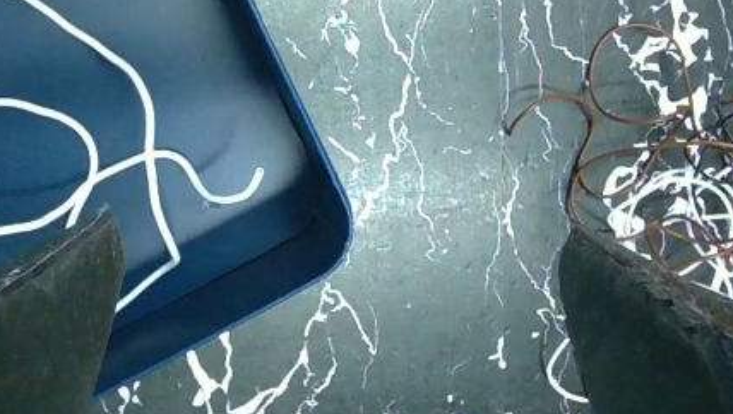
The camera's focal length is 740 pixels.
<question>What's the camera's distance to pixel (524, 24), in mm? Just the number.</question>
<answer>326</answer>
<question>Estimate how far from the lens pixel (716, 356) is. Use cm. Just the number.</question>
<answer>8.9</answer>
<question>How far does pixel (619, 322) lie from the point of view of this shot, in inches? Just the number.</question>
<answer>4.7</answer>
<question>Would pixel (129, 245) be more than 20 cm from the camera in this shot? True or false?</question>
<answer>true</answer>
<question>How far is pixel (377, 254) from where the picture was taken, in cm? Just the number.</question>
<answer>33.3</answer>
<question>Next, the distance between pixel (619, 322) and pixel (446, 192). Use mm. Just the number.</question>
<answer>218</answer>
